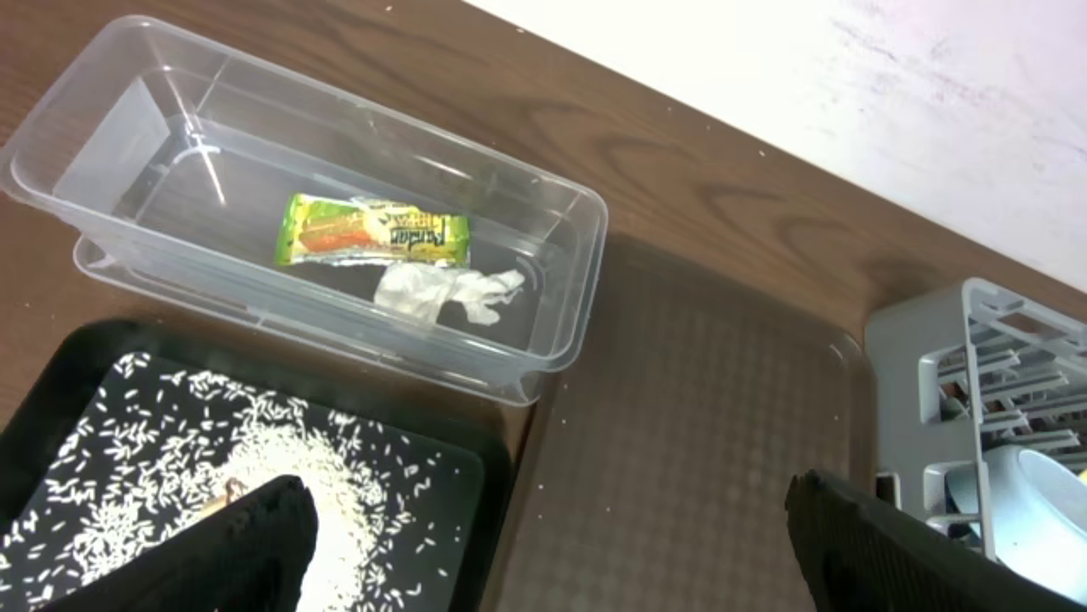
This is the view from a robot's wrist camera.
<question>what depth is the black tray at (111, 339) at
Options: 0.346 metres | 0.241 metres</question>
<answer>0.346 metres</answer>
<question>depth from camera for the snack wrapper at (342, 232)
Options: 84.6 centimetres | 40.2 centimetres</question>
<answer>40.2 centimetres</answer>
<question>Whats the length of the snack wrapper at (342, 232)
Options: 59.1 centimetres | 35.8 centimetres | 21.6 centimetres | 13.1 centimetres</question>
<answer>13.1 centimetres</answer>
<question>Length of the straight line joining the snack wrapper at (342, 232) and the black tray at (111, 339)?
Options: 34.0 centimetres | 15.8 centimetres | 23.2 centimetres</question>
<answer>15.8 centimetres</answer>
